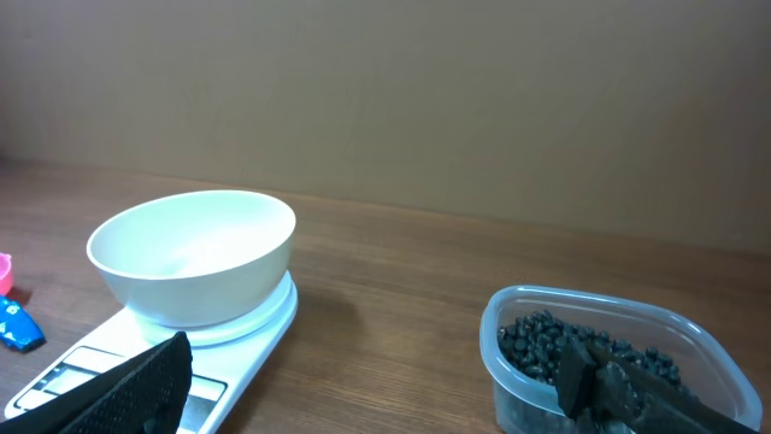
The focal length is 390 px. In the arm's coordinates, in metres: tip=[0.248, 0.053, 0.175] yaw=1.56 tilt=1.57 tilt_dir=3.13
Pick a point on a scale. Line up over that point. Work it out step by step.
Scale: at (231, 344)
Going straight down, the gripper lands: below the picture
Error right in the picture ~ -0.120 m
Error up in the picture ~ 0.176 m
Picture right, in the arm's axes = (cos(yaw), sin(yaw)) = (cos(1.56), sin(1.56)) = (0.011, 1.000)
Picture up, in the arm's axes = (-sin(yaw), cos(yaw)) = (-1.000, 0.011)
Move = error right * picture right + error up * picture up = -0.120 * (0.011, 1.000) + 0.176 * (-1.000, 0.011) = (-0.177, -0.118) m
Target = tip + move = (0.248, 0.053) + (-0.177, -0.118) = (0.071, -0.065) m
Length of the move = sqrt((-0.177)**2 + (-0.118)**2) = 0.213 m
Lined up before the move (within 0.02 m)? 0.213 >= 0.02, so no
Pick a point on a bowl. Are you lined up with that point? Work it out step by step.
Bowl: at (188, 253)
Going straight down, the gripper lands: below the picture
Error right in the picture ~ -0.198 m
Error up in the picture ~ 0.278 m
Picture right, in the arm's axes = (cos(yaw), sin(yaw)) = (cos(1.56), sin(1.56)) = (0.011, 1.000)
Picture up, in the arm's axes = (-sin(yaw), cos(yaw)) = (-1.000, 0.011)
Move = error right * picture right + error up * picture up = -0.198 * (0.011, 1.000) + 0.278 * (-1.000, 0.011) = (-0.280, -0.195) m
Target = tip + move = (0.248, 0.053) + (-0.280, -0.195) = (-0.032, -0.142) m
Length of the move = sqrt((-0.280)**2 + (-0.195)**2) = 0.341 m
Lined up (within 0.02 m)? 0.341 >= 0.02, so no
